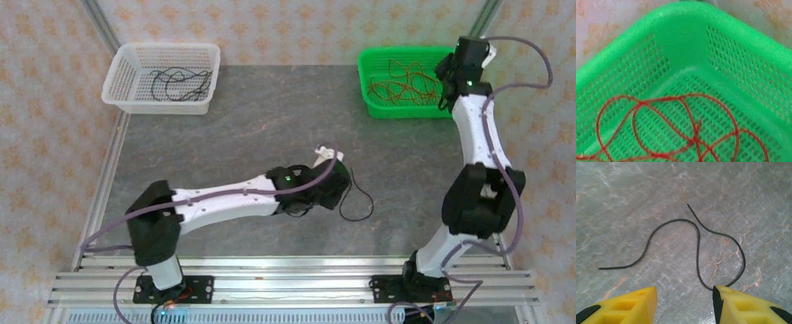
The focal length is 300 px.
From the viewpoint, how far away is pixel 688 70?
0.441 m

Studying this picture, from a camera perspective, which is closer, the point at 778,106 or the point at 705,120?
the point at 778,106

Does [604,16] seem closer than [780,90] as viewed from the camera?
No

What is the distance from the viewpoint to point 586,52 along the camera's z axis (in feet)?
1.262

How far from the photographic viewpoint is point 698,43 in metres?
0.407

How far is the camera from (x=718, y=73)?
1.352 feet

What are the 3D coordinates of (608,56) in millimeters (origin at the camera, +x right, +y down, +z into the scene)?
(-95, -31, 374)

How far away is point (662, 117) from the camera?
39.7 cm

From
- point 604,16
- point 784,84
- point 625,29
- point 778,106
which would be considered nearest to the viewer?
point 784,84

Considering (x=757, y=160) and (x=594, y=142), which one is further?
(x=594, y=142)

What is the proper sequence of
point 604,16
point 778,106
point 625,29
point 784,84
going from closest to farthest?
1. point 784,84
2. point 778,106
3. point 604,16
4. point 625,29

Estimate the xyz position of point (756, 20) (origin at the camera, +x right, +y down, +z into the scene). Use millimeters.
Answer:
(85, -71, 374)

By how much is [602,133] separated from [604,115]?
0.086 ft

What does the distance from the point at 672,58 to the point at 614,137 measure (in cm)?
13.8

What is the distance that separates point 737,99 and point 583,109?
0.660 ft

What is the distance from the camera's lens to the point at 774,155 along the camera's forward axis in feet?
1.132

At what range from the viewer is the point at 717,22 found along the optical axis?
0.351m

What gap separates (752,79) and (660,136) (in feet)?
0.447

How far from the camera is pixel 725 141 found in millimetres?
367

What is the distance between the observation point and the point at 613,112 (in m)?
0.415

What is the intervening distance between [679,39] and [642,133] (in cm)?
13.5

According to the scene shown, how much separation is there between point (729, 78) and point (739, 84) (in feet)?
0.055

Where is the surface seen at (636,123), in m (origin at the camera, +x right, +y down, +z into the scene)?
(-0.067, 0.060, 0.416)
